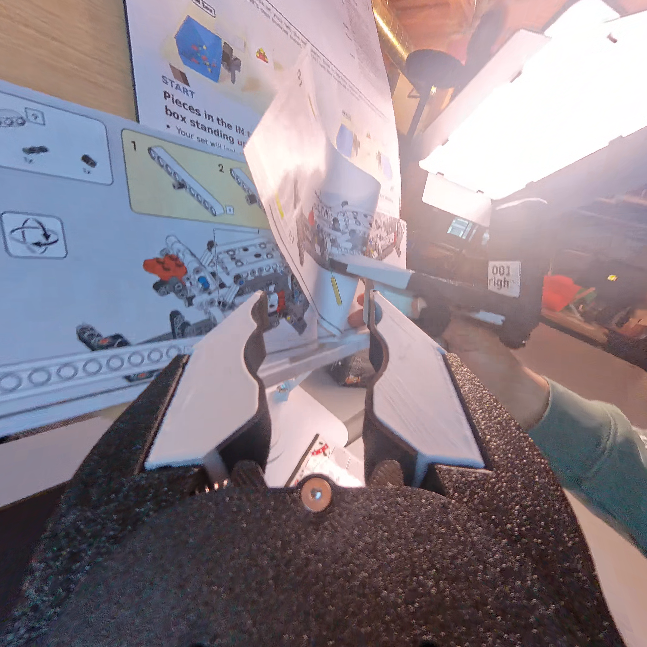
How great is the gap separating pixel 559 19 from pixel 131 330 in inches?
19.59

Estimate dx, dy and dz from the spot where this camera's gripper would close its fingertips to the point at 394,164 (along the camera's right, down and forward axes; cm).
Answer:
(8.3, -17.3, 16.8)

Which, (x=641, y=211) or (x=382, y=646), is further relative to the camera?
(x=641, y=211)

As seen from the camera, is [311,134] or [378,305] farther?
[311,134]

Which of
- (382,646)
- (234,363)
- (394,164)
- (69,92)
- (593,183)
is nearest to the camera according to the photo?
(382,646)

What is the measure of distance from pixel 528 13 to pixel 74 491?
4.56m

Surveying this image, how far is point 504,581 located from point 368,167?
307 mm

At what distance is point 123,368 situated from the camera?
127 millimetres

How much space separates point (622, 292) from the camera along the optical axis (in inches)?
137.58

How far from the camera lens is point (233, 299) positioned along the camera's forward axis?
0.533 feet

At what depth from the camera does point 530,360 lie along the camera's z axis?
32.99 inches

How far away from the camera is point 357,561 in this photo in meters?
0.04

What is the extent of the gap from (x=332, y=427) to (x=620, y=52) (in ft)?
1.79

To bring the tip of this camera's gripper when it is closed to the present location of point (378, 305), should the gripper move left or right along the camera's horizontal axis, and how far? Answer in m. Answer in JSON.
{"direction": "right", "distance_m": 0.025}

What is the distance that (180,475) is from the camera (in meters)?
0.06

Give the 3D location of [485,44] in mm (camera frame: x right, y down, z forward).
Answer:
(869, -1501, 1461)

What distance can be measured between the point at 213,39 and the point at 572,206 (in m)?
0.59

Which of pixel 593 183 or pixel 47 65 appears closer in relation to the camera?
pixel 47 65

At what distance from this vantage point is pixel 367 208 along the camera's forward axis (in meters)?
0.23

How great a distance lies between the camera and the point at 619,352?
216.2 cm

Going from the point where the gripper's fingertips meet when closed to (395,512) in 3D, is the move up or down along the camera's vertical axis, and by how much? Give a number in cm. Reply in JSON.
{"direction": "down", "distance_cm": 4.9}

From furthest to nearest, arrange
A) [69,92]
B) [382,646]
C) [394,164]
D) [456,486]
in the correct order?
[394,164] → [69,92] → [456,486] → [382,646]

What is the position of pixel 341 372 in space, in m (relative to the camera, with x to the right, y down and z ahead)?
(0.032, 0.085, 0.467)

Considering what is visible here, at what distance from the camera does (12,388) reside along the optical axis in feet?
0.34

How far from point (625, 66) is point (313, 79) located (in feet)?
1.23

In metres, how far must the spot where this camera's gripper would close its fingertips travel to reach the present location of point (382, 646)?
0.13

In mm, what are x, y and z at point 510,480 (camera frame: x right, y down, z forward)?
(40, 34, 58)
